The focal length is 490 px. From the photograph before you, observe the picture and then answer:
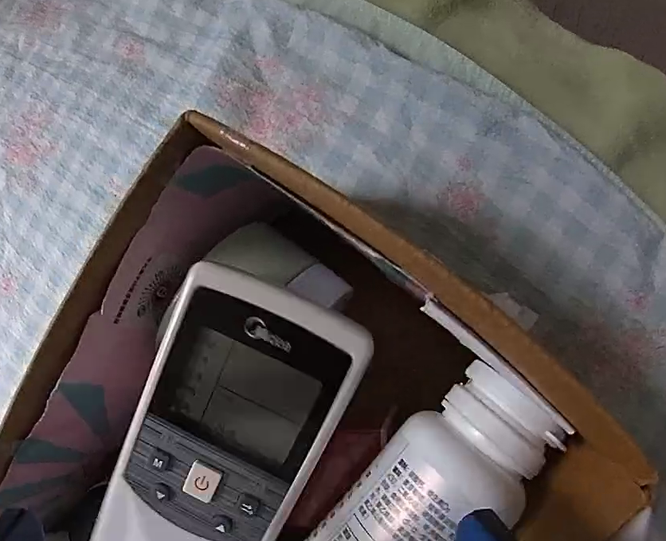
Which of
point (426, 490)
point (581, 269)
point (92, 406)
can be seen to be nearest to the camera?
point (426, 490)

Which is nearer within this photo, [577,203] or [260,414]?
[260,414]

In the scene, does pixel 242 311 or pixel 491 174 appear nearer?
pixel 242 311

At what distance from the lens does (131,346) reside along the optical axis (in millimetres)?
165

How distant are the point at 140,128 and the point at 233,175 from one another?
0.397 ft

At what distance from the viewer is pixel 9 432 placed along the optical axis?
138 millimetres

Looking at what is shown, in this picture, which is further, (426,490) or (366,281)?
(366,281)

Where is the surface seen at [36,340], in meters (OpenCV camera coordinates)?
(-0.173, 0.036, 0.248)

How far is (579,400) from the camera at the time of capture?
10.5cm

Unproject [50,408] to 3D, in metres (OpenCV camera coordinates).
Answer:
(-0.099, 0.046, 0.147)

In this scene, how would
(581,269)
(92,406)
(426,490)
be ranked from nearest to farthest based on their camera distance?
(426,490) < (92,406) < (581,269)

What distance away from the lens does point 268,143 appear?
0.749ft

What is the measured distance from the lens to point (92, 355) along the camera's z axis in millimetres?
149

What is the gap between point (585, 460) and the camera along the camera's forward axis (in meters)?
0.13

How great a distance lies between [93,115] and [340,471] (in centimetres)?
23.3

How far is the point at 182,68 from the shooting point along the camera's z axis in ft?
0.79

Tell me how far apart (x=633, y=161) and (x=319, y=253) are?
0.16 m

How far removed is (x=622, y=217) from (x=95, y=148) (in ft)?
0.88

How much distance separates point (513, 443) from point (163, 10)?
0.28 metres

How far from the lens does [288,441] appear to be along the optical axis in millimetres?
135

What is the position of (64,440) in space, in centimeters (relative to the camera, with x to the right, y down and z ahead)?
(-10.7, 6.5, 16.6)

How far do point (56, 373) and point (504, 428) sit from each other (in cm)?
14.1

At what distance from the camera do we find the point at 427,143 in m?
0.21
